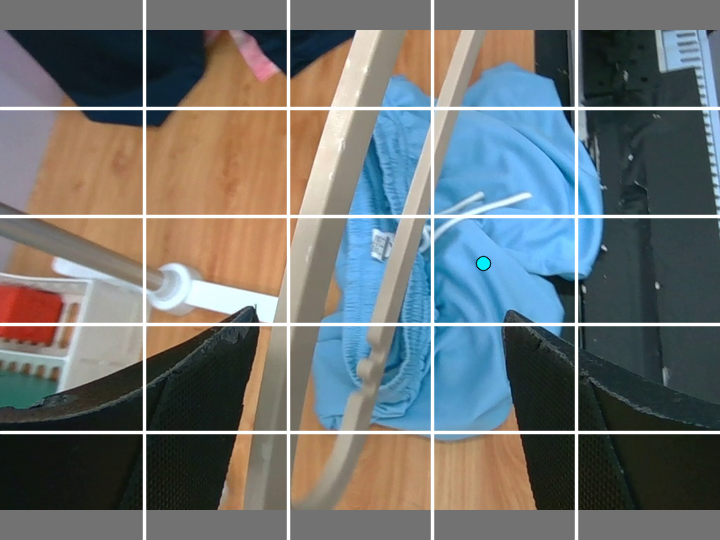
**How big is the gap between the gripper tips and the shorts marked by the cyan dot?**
26.7 cm.

